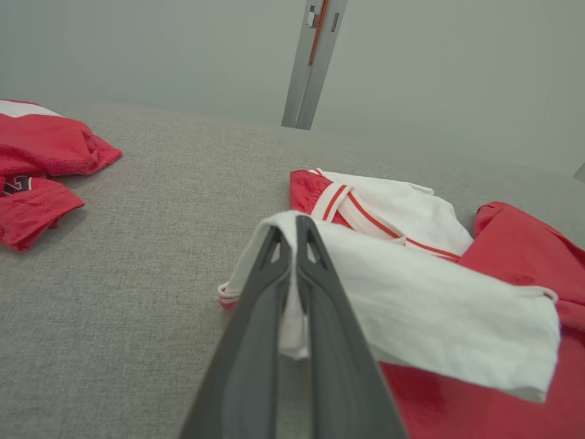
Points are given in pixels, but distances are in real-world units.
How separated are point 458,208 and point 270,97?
49.0 cm

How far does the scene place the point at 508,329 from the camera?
0.372 ft

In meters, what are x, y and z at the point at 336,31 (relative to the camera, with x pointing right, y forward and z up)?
(0.092, 0.602, 0.390)

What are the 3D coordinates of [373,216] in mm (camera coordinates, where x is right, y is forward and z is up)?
(68, 253, 2)

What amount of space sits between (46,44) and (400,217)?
714 millimetres

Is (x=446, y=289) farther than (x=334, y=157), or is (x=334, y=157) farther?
(x=334, y=157)

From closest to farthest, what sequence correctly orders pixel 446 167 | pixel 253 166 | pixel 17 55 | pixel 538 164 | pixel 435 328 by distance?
pixel 435 328 → pixel 253 166 → pixel 446 167 → pixel 17 55 → pixel 538 164

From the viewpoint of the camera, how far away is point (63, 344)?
0.14 m

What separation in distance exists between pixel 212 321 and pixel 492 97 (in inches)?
34.52

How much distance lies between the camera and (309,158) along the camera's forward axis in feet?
1.12

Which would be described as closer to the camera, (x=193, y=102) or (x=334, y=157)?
(x=334, y=157)

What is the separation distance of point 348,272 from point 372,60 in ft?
2.20

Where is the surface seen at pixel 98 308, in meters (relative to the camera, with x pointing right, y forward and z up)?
(-0.107, 0.160, -0.049)

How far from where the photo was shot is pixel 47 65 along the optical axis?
55.1 centimetres

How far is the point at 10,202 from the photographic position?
0.530ft

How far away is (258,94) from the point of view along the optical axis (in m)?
0.66

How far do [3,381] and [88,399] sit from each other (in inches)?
1.58

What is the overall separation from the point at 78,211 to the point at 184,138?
0.14m

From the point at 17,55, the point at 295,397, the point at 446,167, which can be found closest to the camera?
the point at 295,397

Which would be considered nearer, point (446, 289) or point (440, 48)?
point (446, 289)

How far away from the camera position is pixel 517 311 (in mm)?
114

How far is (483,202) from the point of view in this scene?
35.5cm

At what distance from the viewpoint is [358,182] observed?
282mm
